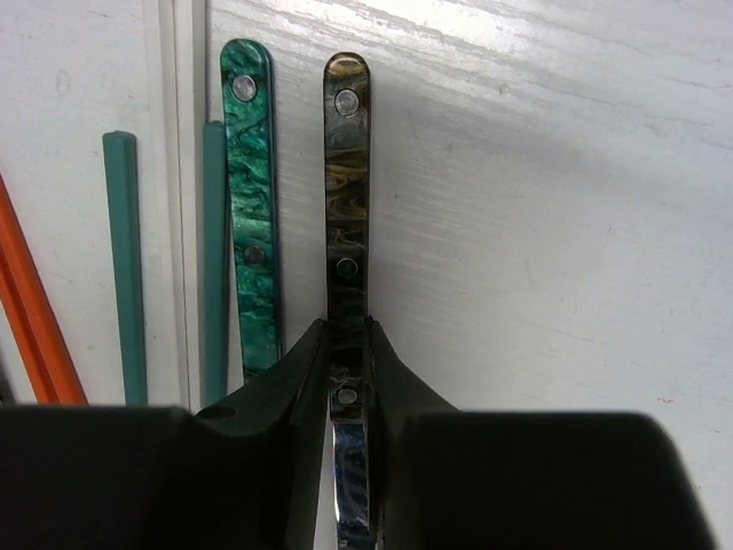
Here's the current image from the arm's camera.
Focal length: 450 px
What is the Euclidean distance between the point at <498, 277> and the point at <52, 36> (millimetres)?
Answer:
142 millimetres
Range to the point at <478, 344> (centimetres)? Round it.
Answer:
15 centimetres
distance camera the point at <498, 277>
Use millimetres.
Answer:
141 millimetres
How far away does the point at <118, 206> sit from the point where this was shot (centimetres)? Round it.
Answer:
13 centimetres
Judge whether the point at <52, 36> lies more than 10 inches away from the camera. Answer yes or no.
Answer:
no
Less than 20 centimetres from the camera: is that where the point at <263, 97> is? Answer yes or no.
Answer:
yes
